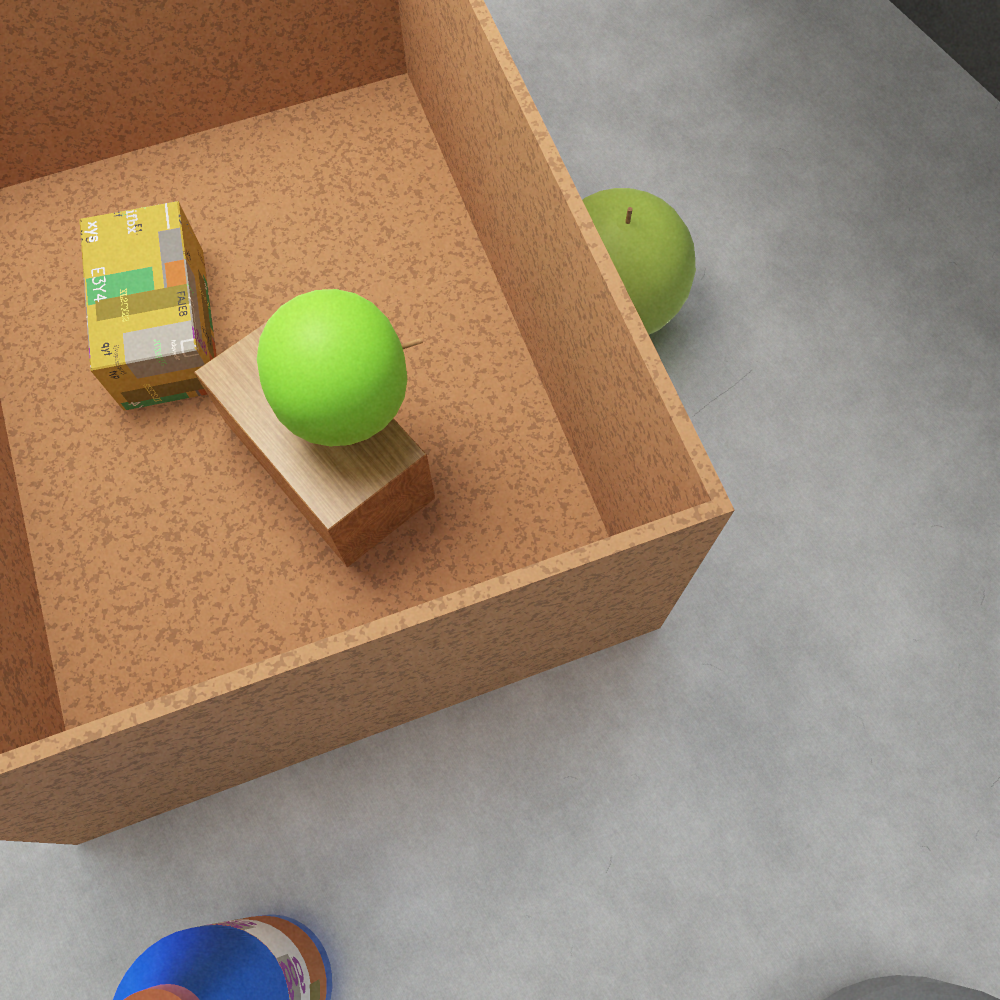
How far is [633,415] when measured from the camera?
1.253 ft

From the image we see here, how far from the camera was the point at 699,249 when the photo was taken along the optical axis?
567 mm

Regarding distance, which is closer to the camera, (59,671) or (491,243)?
(59,671)

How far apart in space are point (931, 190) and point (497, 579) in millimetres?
434

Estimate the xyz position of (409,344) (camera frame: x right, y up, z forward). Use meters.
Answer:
(-0.041, 0.071, 0.433)

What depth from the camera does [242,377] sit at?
46.9 centimetres

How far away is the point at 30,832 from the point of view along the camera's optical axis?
1.267ft

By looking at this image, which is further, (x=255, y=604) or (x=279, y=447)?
(x=255, y=604)

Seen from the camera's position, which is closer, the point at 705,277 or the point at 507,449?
the point at 507,449

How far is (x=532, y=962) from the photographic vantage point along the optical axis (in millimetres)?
428

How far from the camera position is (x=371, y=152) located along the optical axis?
23.30 inches

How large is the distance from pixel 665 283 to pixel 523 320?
82 mm

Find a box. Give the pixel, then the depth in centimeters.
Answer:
(146, 304), 49.8 centimeters

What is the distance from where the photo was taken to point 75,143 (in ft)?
1.882

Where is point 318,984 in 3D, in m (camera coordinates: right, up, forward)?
(-0.076, -0.202, 0.395)

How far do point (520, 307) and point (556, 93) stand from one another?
18.3 cm

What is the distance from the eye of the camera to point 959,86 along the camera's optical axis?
0.612 meters

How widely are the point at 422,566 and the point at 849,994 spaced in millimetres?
274
